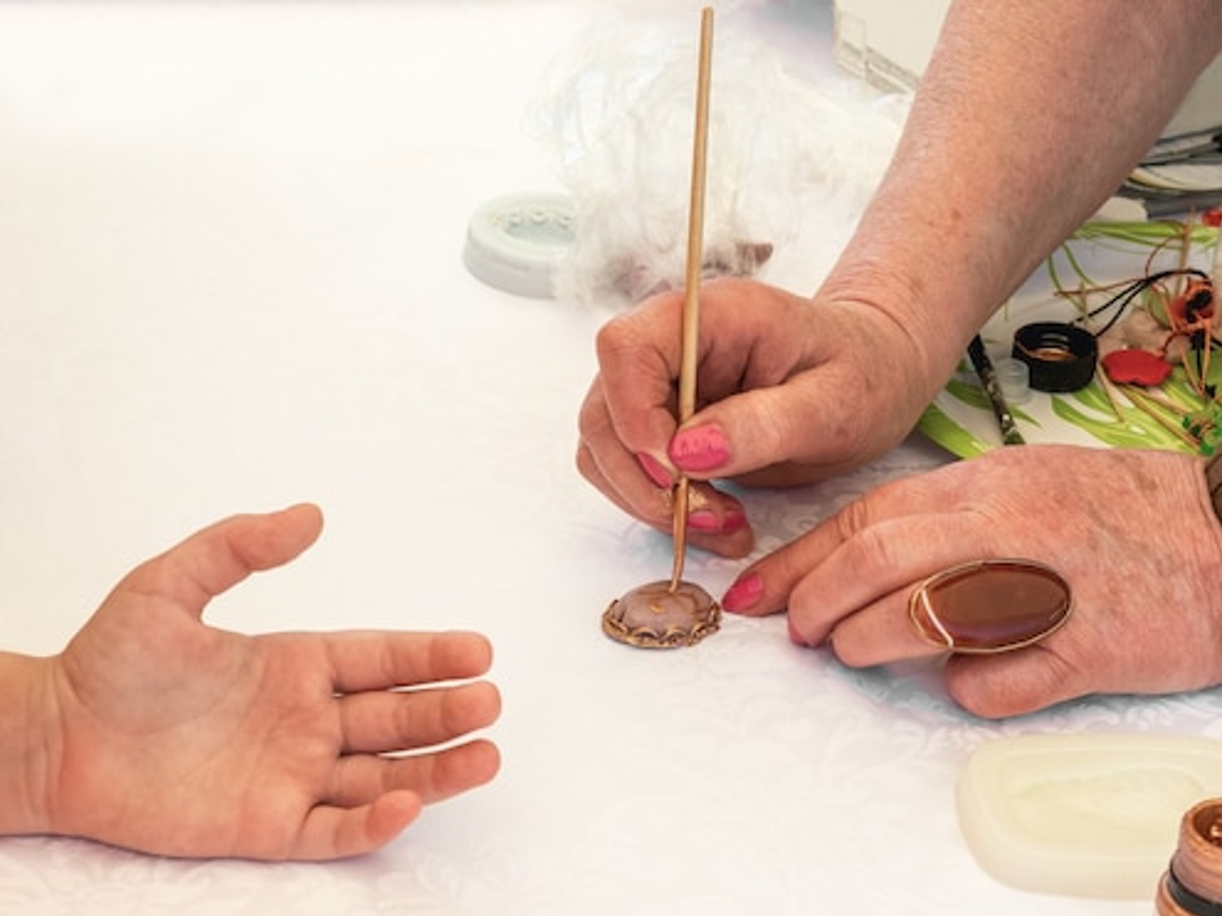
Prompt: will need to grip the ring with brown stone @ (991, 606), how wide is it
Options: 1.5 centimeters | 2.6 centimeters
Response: 2.6 centimeters

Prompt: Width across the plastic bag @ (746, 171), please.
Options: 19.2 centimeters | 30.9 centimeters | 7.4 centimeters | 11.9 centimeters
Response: 11.9 centimeters

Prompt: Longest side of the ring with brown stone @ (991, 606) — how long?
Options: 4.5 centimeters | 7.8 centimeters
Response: 4.5 centimeters

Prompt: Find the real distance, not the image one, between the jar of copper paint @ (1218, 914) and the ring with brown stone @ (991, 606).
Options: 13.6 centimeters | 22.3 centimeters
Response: 13.6 centimeters

